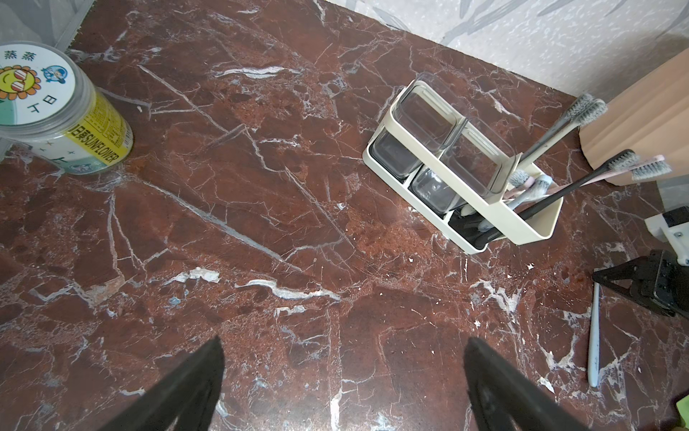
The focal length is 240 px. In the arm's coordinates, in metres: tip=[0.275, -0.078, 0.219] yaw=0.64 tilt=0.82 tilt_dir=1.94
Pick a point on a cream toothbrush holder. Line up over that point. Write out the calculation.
Cream toothbrush holder: pixel (522, 232)
Going straight down, the gripper lands at: (295, 316)
Offset right in the picture ~ 0.243 m
Offset up in the picture ~ 0.085 m
Picture right, in the arm's axes = (cos(yaw), sin(yaw)) = (cos(0.64), sin(0.64)) = (0.802, 0.597)
Picture up, in the arm's axes = (-sin(yaw), cos(yaw)) = (-0.597, 0.802)
Move = offset right * picture right + offset up * picture up = 0.243 * (0.802, 0.597) + 0.085 * (-0.597, 0.802) = (0.144, 0.213) m
Target = tip + move = (0.275, -0.078) + (0.144, 0.213) = (0.419, 0.135) m
Length of the move = sqrt(0.144**2 + 0.213**2) = 0.257 m
Lined up to begin with (within 0.02 m)? 0.257 >= 0.02, so no
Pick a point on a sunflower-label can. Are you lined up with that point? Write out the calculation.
Sunflower-label can: pixel (58, 115)
Going straight down, the gripper lands at: (295, 316)
Offset right in the picture ~ -0.215 m
Offset up in the picture ~ 0.157 m
Picture right, in the arm's axes = (cos(yaw), sin(yaw)) = (cos(0.64), sin(0.64)) = (0.802, 0.597)
Picture up, in the arm's axes = (-sin(yaw), cos(yaw)) = (-0.597, 0.802)
Move = offset right * picture right + offset up * picture up = -0.215 * (0.802, 0.597) + 0.157 * (-0.597, 0.802) = (-0.266, -0.002) m
Target = tip + move = (0.275, -0.078) + (-0.266, -0.002) = (0.009, -0.080) m
Length of the move = sqrt((-0.266)**2 + (-0.002)**2) = 0.266 m
Lined up (within 0.02 m)? 0.266 >= 0.02, so no
